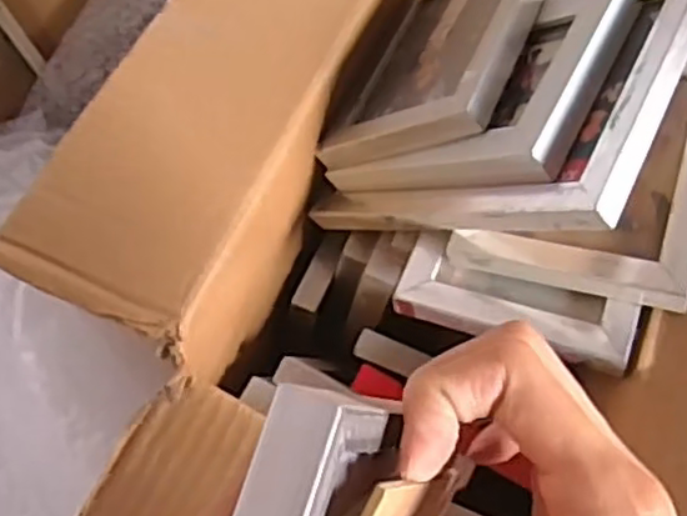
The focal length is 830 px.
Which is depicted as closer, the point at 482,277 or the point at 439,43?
the point at 482,277

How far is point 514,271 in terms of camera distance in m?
0.402

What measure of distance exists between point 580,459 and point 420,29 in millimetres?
350

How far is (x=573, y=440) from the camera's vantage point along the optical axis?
0.191 meters

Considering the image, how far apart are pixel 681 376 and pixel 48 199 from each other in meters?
0.296

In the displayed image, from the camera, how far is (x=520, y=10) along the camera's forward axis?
412 millimetres

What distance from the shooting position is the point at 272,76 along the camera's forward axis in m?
0.424

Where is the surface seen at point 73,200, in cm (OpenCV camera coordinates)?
(-12.6, -2.8, 39.2)

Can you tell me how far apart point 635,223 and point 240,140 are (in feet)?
0.649

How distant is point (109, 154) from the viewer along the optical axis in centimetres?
40.5

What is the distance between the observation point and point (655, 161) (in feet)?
1.350

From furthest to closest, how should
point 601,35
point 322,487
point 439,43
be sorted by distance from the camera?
point 439,43
point 601,35
point 322,487

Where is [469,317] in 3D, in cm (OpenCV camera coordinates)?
(6.0, 2.8, 39.7)

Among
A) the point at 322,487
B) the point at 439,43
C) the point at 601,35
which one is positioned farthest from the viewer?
the point at 439,43

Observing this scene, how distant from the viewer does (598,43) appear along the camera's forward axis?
1.248 feet

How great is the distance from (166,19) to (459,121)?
0.548 feet

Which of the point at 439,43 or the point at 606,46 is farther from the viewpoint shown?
the point at 439,43

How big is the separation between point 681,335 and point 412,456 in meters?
0.216

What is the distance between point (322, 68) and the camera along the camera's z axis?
43.1cm

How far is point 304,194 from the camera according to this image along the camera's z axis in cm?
46.9

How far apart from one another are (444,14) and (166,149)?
18.5 cm

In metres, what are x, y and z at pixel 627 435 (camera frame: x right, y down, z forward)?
(0.122, 0.076, 0.358)

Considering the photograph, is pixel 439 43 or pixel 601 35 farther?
pixel 439 43
